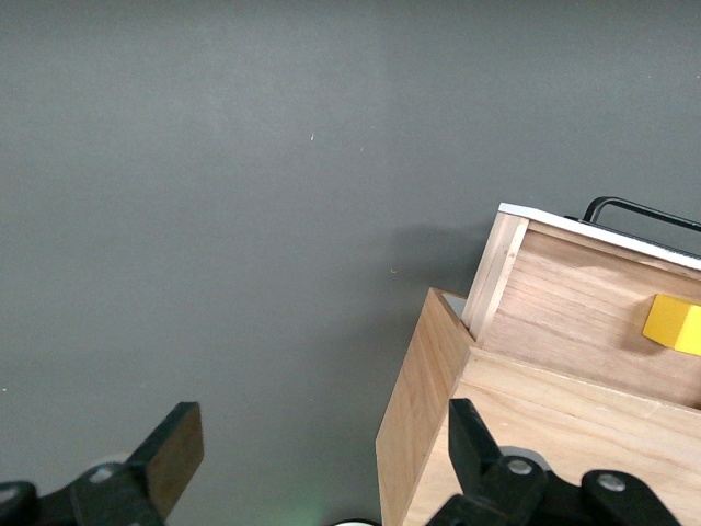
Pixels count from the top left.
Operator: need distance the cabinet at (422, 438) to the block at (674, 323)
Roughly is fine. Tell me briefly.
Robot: Just about 28 cm.
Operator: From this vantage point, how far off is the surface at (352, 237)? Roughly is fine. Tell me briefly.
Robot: Maybe 57 cm.
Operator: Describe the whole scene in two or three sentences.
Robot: A wooden cabinet with an open drawer sits at the right on a plain grey surface, and a yellow block is inside the drawer. The drawer has a white front edge with a black bar handle. Two black gripper fingers reach in from the bottom of the view, and much of the grey surface is empty.
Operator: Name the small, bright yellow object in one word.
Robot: Block
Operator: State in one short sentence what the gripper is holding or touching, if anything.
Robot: The gripper doesn't appear to be holding or touching anything.
